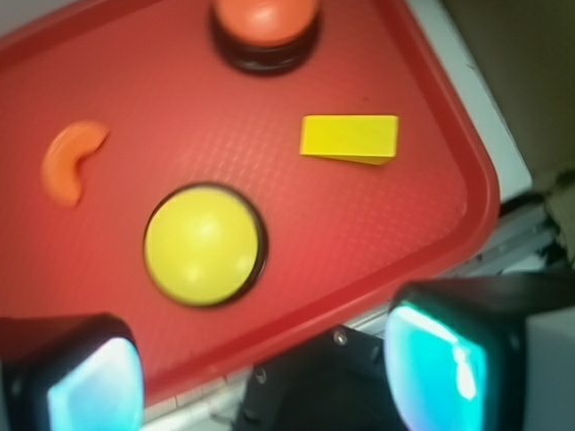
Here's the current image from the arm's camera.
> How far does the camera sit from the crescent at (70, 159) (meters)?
0.233 m
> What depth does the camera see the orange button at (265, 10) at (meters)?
0.227 m
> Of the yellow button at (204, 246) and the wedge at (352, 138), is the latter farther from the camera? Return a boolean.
true
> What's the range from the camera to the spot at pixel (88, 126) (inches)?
9.2 in
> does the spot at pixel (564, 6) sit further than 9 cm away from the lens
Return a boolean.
true
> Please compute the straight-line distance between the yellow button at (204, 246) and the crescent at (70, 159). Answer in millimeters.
125 mm
